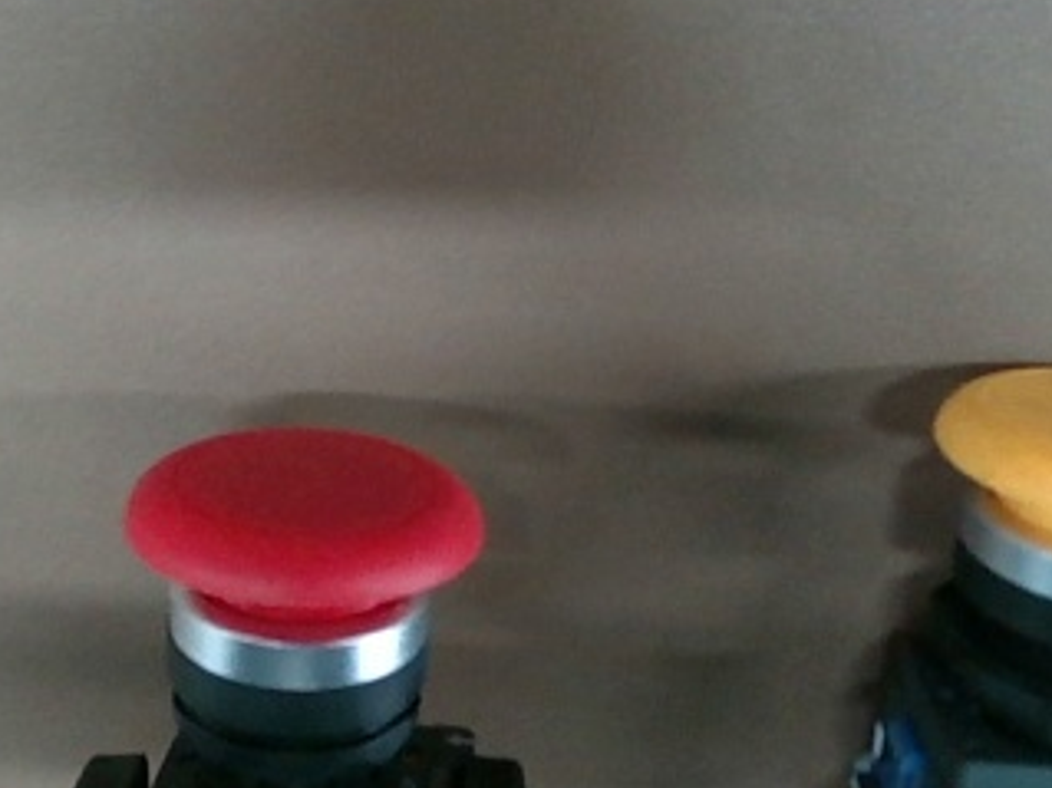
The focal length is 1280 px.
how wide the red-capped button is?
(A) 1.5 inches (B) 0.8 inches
(A)
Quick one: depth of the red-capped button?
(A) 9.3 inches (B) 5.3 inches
(B)
